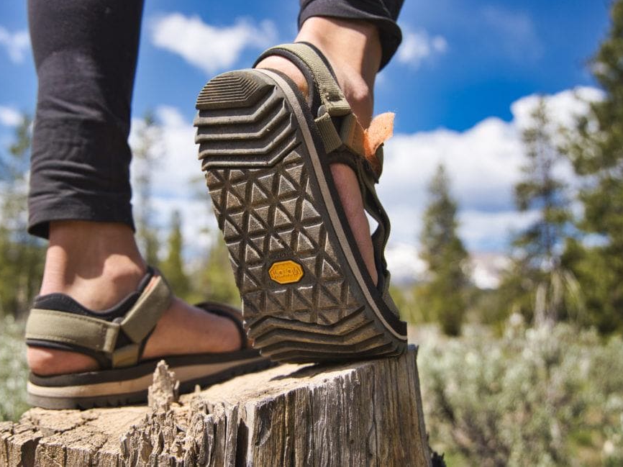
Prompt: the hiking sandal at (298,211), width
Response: about 11.0 cm

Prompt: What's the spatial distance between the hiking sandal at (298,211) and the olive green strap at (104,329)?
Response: about 19.0 cm

